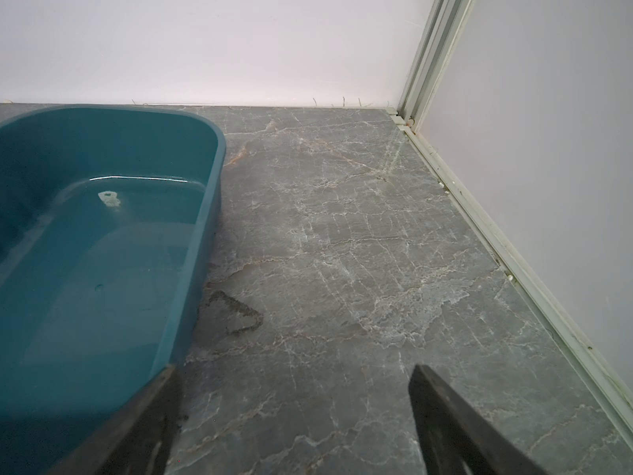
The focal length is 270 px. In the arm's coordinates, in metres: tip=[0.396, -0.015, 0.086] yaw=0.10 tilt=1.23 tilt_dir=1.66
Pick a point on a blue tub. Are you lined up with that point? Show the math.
Blue tub: at (65, 218)
Spot straight below the gripper: (284, 423)
Offset right in the picture ~ -0.183 m
Offset up in the picture ~ 0.128 m
Picture right, in the arm's axes = (cos(yaw), sin(yaw)) = (cos(0.10), sin(0.10)) = (0.995, 0.100)
Picture up, in the arm's axes = (-sin(yaw), cos(yaw)) = (-0.100, 0.995)
Move = offset right * picture right + offset up * picture up = -0.183 * (0.995, 0.100) + 0.128 * (-0.100, 0.995) = (-0.195, 0.109) m
Goal = tip + move = (0.396, -0.015) + (-0.195, 0.109) = (0.201, 0.094) m
Distance to move = sqrt((-0.195)**2 + 0.109**2) = 0.223 m
Lined up (within 0.02 m)? 0.223 >= 0.02, so no
